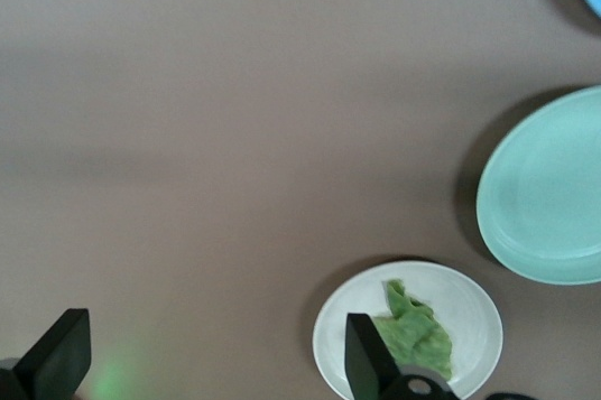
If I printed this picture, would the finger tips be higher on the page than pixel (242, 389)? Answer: Yes.
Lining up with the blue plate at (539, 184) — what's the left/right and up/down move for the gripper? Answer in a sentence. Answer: The move is 28.8 cm to the right and 2.7 cm up.
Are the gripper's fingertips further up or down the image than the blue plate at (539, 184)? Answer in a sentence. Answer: In the image, the gripper's fingertips appear further down.
